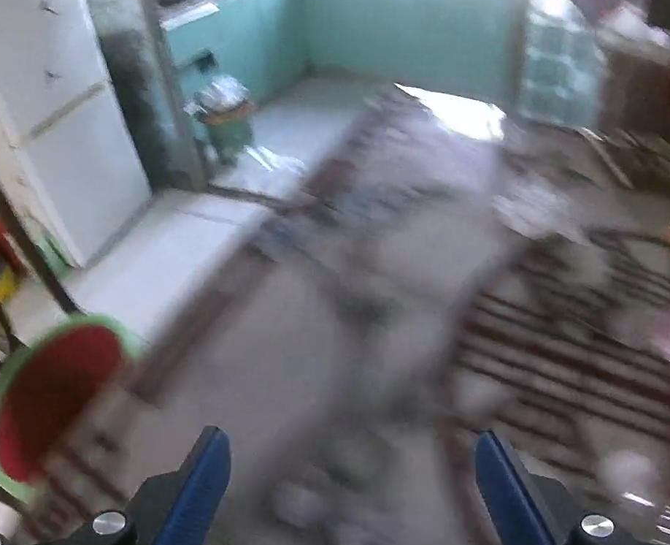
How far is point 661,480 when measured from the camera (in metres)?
0.237

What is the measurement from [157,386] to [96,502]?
0.111 m

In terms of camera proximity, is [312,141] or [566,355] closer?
[566,355]

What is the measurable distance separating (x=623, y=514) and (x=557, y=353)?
0.464 ft

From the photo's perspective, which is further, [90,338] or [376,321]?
[90,338]

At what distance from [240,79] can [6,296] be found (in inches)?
62.84

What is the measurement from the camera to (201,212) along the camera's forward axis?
5.947 ft

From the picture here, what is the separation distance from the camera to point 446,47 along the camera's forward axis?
7.689 feet

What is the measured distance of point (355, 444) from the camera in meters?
0.294

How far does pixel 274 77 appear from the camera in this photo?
2521 millimetres

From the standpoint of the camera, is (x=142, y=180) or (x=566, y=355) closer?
(x=566, y=355)

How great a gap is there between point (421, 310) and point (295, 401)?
5.10 inches

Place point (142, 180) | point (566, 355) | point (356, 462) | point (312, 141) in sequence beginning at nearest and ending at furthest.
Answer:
point (356, 462)
point (566, 355)
point (142, 180)
point (312, 141)

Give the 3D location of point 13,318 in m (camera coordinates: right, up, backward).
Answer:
(-1.362, -0.152, -1.535)

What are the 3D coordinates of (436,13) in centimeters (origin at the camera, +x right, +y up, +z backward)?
(55.7, 150.0, -221.9)

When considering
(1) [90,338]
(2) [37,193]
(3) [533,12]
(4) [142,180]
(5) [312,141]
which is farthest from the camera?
(5) [312,141]

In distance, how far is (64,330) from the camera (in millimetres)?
518

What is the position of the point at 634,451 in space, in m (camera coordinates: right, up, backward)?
(0.222, -0.126, -0.258)

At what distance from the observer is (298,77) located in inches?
107.69

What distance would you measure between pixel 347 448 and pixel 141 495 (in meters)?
0.230

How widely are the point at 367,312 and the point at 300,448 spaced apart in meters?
0.132

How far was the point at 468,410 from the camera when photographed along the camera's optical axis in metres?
0.302

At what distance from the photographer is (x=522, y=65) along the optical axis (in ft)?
3.254
